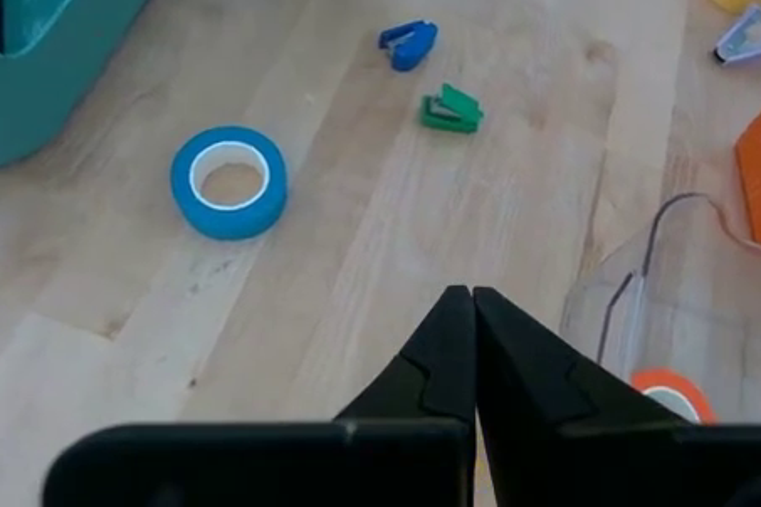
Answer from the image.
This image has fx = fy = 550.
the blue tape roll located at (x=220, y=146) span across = 0.061m
